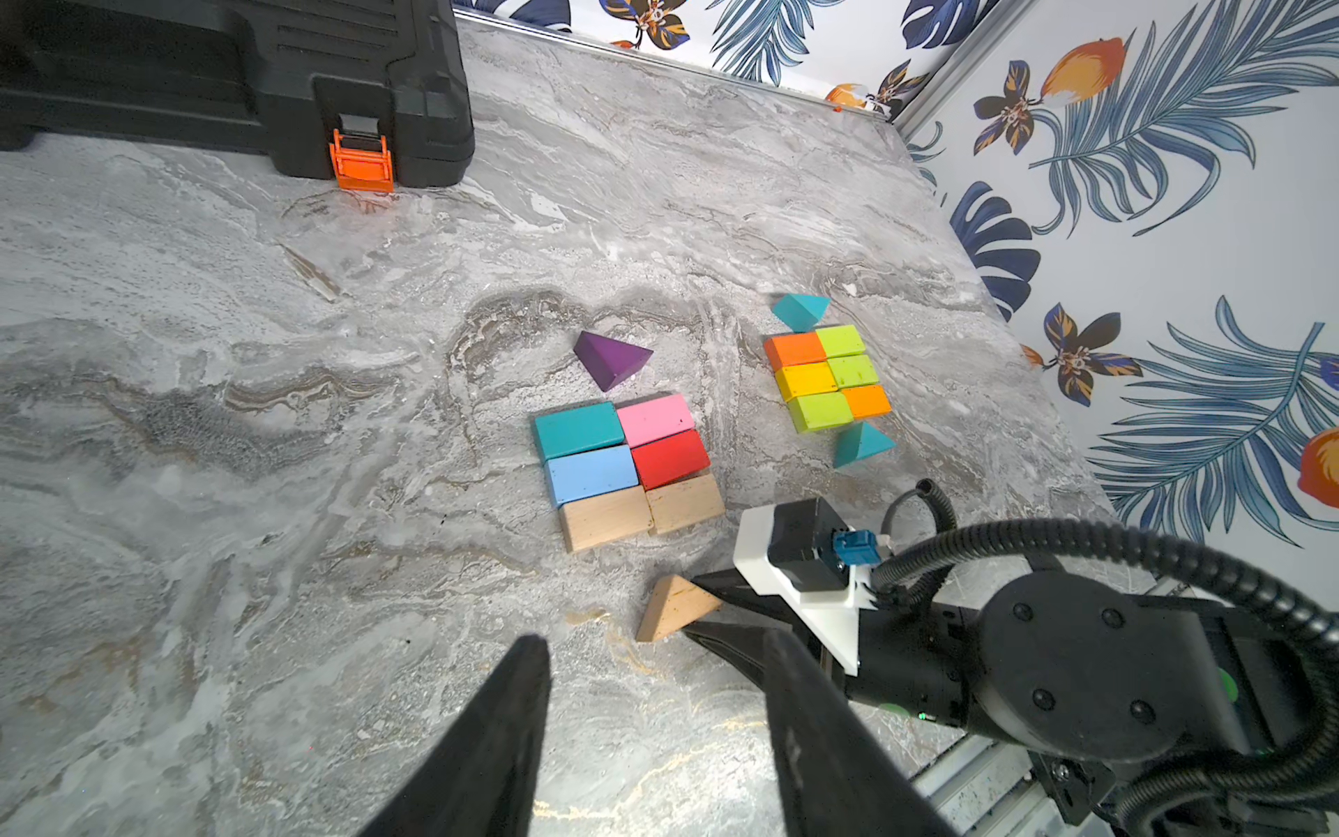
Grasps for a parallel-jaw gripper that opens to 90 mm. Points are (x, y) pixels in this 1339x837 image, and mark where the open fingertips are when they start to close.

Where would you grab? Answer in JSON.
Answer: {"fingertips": [[573, 325], [652, 379]]}

